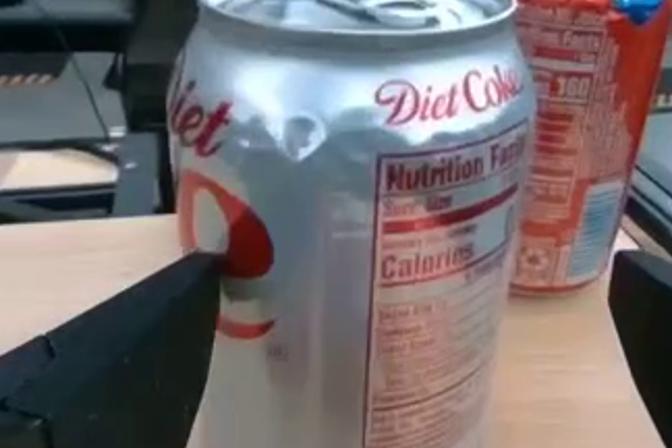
Query: Suppose two copies of the orange Fanta can at pixel 583,94 slid sideways at the same speed in opposite directions. Which way, left or right, is the one that exits the photo last going?
Result: Left.
Query: To get the orange Fanta can at pixel 583,94 centred in the shot as soon as possible, should the camera turn left or right?
Result: Right.
